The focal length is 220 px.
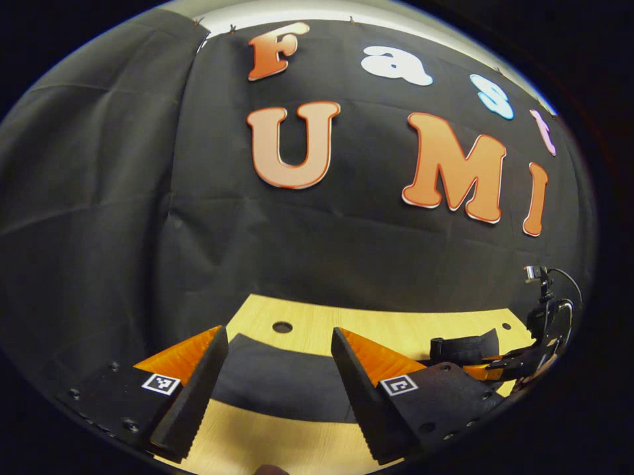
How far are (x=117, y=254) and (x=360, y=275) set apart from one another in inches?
28.03

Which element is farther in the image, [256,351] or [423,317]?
[423,317]

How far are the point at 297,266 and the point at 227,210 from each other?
29.5cm

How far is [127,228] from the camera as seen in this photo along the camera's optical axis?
41.2 centimetres

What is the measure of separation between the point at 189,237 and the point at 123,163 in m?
0.360

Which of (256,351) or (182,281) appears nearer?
(256,351)

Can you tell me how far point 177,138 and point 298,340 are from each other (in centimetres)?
78.3

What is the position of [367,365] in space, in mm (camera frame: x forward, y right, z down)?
(96, 32, 79)

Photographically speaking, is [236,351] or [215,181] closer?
[236,351]

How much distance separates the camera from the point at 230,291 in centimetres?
68.0

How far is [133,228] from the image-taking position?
0.431m

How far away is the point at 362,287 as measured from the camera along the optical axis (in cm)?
63.0

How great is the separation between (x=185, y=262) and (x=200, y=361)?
65.8 cm

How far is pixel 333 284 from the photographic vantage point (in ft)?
2.094

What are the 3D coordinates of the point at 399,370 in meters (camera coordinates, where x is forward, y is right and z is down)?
(0.086, 0.049, 0.079)

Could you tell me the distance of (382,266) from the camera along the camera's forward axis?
0.602m

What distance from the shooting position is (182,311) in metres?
0.640

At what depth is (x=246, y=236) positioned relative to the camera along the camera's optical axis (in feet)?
2.088

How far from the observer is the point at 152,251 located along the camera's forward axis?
525 millimetres

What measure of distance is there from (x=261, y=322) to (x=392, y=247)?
17.37 inches

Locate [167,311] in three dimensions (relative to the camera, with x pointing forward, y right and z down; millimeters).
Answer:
(578, -528, 306)
